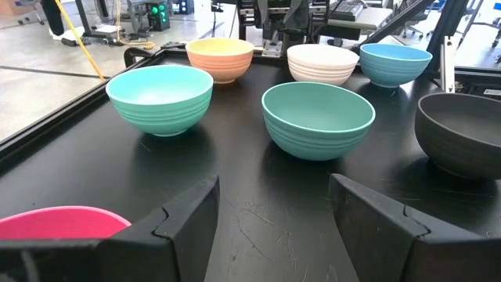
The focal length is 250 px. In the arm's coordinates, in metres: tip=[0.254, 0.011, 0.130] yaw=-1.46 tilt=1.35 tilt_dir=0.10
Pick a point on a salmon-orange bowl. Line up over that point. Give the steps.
Salmon-orange bowl: pixel (228, 61)
Spot straight below the gripper: below the image
Gap right in the image ≈ -0.056 m
Gap up in the image ≈ 0.435 m
Image right, in the arm's axes = (cos(yaw), sin(yaw)) = (cos(-1.46), sin(-1.46)) = (0.111, -0.994)
Image up, in the arm's axes = (-sin(yaw), cos(yaw)) = (0.994, 0.111)
Move = gap right × image right + gap up × image up = -0.056 × (0.111, -0.994) + 0.435 × (0.994, 0.111) = (0.426, 0.104) m
New position = tip + move = (0.254, 0.011) + (0.426, 0.104) = (0.680, 0.115) m
Distance to move = √(0.426² + 0.104²) = 0.439 m
Lined up before moving (within 0.02 m)? 0.439 ≥ 0.02, so no
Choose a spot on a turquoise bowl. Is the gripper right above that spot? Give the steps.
Turquoise bowl: pixel (318, 116)
Spot straight below the gripper: below the image
Gap right in the image ≈ 0.100 m
Gap up in the image ≈ 0.288 m
Image right, in the arm's axes = (cos(yaw), sin(yaw)) = (cos(-1.46), sin(-1.46)) = (0.111, -0.994)
Image up, in the arm's axes = (-sin(yaw), cos(yaw)) = (0.994, 0.111)
Move = gap right × image right + gap up × image up = 0.100 × (0.111, -0.994) + 0.288 × (0.994, 0.111) = (0.297, -0.067) m
New position = tip + move = (0.254, 0.011) + (0.297, -0.067) = (0.551, -0.056) m
Distance to move = √(0.297² + (-0.067)²) = 0.304 m
Lined up (within 0.02 m)? 0.304 ≥ 0.02, so no
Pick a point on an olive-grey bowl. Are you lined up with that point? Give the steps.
Olive-grey bowl: pixel (458, 117)
Spot straight below the gripper: below the image
Gap right in the image ≈ 0.302 m
Gap up in the image ≈ 0.258 m
Image right, in the arm's axes = (cos(yaw), sin(yaw)) = (cos(-1.46), sin(-1.46)) = (0.111, -0.994)
Image up, in the arm's axes = (-sin(yaw), cos(yaw)) = (0.994, 0.111)
Move = gap right × image right + gap up × image up = 0.302 × (0.111, -0.994) + 0.258 × (0.994, 0.111) = (0.290, -0.272) m
New position = tip + move = (0.254, 0.011) + (0.290, -0.272) = (0.544, -0.261) m
Distance to move = √(0.290² + (-0.272)²) = 0.398 m
Lined up (within 0.02 m)? 0.398 ≥ 0.02, so no
